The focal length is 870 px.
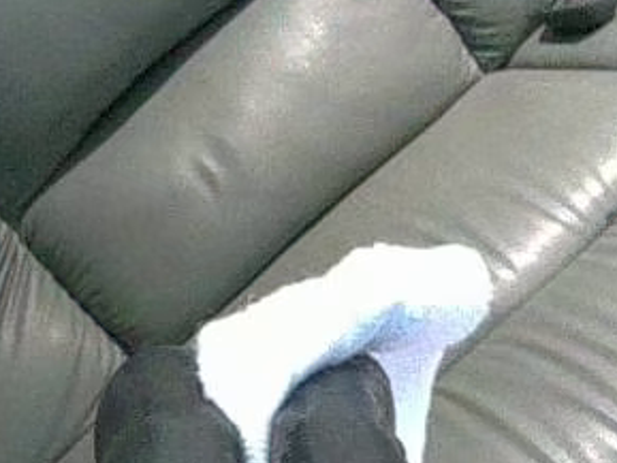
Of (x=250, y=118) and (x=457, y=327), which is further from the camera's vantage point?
(x=250, y=118)

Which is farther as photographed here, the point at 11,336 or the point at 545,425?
the point at 11,336

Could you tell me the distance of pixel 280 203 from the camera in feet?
3.21

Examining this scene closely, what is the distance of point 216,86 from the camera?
3.301 feet

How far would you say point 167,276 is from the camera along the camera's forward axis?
0.96 meters

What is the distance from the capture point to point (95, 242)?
96.9 cm

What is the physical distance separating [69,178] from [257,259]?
23.8 cm

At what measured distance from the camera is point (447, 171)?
3.069 ft

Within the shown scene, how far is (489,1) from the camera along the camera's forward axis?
3.540 ft

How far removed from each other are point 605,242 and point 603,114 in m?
0.18

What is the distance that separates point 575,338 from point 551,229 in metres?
0.15

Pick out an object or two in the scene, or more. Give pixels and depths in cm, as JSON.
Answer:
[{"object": "white cloth", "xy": [340, 310], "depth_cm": 9.4}]

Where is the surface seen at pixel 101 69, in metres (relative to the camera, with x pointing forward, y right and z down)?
(0.980, -0.235, -0.183)

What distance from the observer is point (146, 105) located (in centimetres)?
100.9

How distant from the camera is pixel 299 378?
86 millimetres

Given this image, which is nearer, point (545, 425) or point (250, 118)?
point (545, 425)

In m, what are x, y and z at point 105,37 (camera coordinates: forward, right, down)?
(0.971, -0.227, -0.216)

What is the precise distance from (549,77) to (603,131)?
14.3 cm
